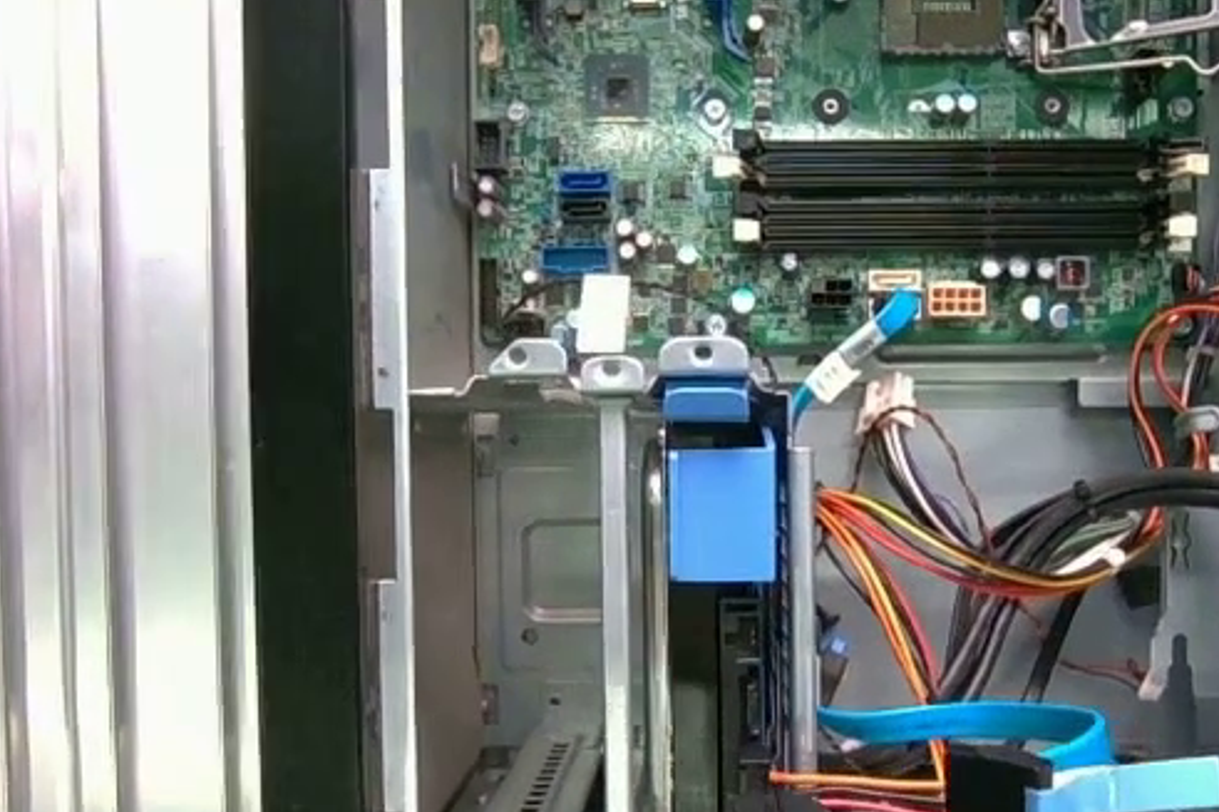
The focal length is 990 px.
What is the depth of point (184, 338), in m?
0.351
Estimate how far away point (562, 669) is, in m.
0.349
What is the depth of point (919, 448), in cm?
34.4
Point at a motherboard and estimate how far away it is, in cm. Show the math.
Position in the image: (765, 100)
Edges: (477, 103), (1197, 103)
Size in pixels = 1197 - 477 = 720 px
True size ~ 24.4 cm
Depth = focal length * true size / size in pixels = 990 * 24.4 / 720 = 33.5 cm
